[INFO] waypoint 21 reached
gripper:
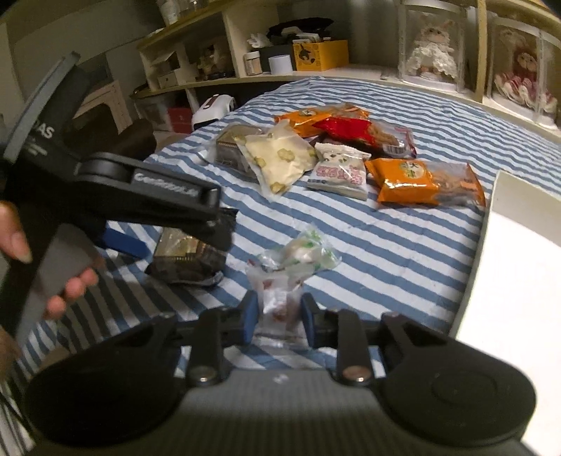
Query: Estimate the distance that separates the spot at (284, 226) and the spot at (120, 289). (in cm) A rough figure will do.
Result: roughly 17 cm
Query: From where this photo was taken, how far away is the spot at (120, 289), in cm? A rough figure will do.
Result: roughly 22 cm
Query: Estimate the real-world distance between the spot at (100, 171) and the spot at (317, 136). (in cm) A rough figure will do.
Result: roughly 28 cm
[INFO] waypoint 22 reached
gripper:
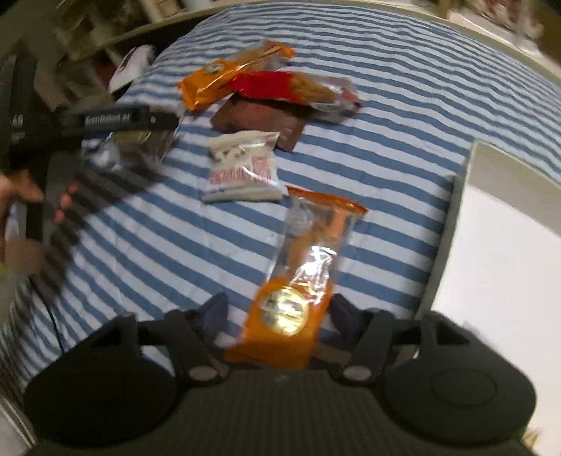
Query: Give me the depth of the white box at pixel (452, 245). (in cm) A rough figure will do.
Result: roughly 13 cm
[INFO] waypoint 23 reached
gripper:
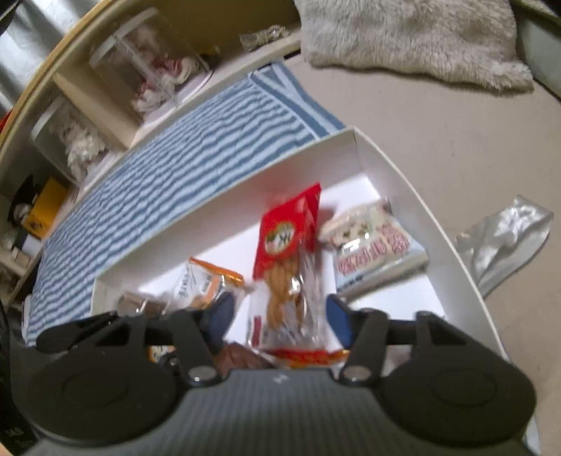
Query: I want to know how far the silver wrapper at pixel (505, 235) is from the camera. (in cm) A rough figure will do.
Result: roughly 14 cm
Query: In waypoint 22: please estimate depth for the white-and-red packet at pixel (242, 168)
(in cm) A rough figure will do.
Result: roughly 20 cm
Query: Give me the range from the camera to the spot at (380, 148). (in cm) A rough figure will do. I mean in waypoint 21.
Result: roughly 28 cm
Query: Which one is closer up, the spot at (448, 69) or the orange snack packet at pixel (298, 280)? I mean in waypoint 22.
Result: the orange snack packet at pixel (298, 280)
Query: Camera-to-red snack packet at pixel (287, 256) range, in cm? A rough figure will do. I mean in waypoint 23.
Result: roughly 18 cm
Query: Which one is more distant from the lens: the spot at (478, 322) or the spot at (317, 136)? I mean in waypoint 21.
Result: the spot at (317, 136)
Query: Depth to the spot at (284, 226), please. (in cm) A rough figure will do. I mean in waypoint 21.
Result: roughly 25 cm
